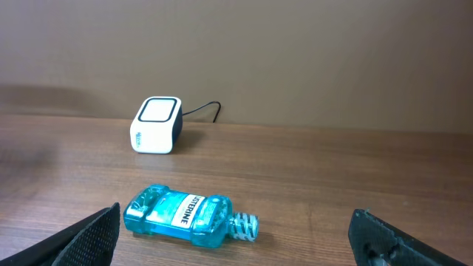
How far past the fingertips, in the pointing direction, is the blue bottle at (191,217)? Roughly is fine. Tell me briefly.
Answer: About 14 centimetres along the axis.
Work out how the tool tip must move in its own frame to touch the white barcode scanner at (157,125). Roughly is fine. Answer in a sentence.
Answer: Go 16 centimetres to the left, 12 centimetres down and 37 centimetres forward.
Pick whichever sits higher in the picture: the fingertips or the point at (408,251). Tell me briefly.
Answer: In the picture, the fingertips appear higher than the point at (408,251).
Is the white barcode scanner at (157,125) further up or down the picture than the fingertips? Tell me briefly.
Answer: In the picture, the white barcode scanner at (157,125) appears further up.
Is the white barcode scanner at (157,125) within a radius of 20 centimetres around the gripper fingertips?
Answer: No
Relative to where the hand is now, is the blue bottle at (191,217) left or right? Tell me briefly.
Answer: Hmm, left.
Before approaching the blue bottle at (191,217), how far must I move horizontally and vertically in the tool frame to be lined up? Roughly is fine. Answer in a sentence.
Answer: In the gripper frame, pointing the fingers straight at the blue bottle at (191,217) calls for a shift of 5 centimetres to the left and 14 centimetres down.
